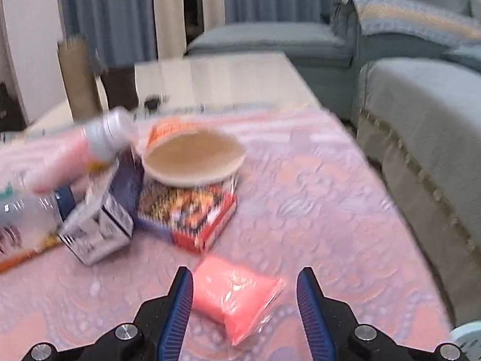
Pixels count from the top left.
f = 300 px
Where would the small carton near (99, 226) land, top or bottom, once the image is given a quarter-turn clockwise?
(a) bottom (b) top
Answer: b
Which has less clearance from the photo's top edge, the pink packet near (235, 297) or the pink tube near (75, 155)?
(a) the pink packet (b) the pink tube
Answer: b
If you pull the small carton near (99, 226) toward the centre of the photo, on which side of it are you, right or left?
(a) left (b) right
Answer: b
